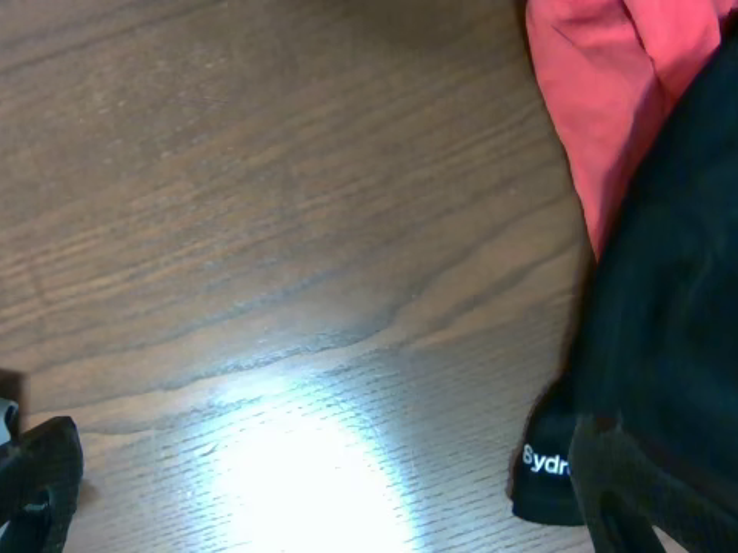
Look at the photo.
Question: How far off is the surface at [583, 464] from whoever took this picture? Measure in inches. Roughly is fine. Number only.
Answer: 4

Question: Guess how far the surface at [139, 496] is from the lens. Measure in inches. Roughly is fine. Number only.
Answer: 10

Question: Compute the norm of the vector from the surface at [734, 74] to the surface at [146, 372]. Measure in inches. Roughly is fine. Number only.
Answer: 12

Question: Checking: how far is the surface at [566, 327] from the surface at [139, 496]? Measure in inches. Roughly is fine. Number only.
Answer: 10

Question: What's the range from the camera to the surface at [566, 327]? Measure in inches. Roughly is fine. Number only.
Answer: 10

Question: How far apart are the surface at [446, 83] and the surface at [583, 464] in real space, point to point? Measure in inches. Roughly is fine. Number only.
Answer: 8

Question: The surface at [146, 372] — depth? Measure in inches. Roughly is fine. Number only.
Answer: 10

